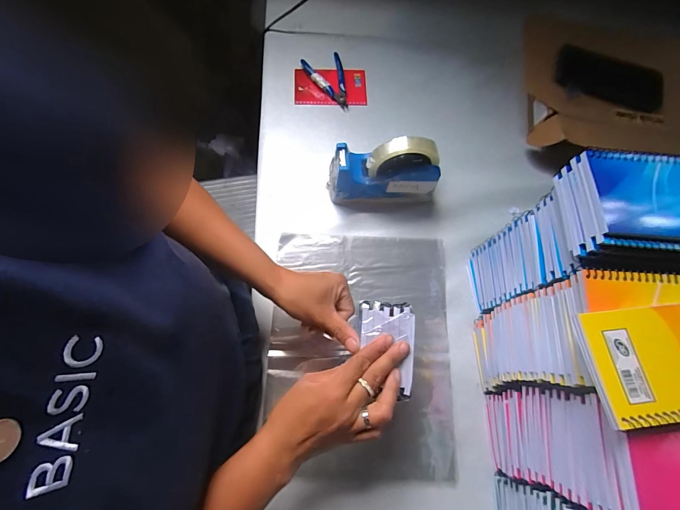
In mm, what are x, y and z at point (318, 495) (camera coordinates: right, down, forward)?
(-27, 301, 395)

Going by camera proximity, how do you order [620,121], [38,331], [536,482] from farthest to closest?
[620,121] → [536,482] → [38,331]

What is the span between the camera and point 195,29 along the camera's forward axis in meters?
0.85

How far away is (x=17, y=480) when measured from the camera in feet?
0.47

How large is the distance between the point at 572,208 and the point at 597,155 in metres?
0.05

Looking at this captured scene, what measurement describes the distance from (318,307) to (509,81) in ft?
1.81

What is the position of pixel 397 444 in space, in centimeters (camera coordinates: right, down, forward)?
(7.6, 25.0, 41.7)

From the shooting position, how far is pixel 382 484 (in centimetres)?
40.1

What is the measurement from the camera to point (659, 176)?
0.928 ft

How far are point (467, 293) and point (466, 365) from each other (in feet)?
0.34

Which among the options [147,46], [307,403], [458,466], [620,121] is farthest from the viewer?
[147,46]

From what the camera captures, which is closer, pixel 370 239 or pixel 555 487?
pixel 555 487

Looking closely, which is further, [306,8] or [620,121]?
[306,8]

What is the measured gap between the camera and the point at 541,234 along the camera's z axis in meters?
0.34

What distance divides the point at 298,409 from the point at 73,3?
3.892 ft

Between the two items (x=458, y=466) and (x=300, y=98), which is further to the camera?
(x=300, y=98)

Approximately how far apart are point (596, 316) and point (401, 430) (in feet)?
0.93

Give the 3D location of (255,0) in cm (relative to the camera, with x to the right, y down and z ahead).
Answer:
(-19.5, -58.9, 73.2)

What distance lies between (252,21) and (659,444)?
101.2cm

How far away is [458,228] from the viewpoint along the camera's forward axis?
507 mm

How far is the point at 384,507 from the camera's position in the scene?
0.39m

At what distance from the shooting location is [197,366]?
24.3 centimetres

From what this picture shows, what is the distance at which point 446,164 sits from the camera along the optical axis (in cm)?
53.9
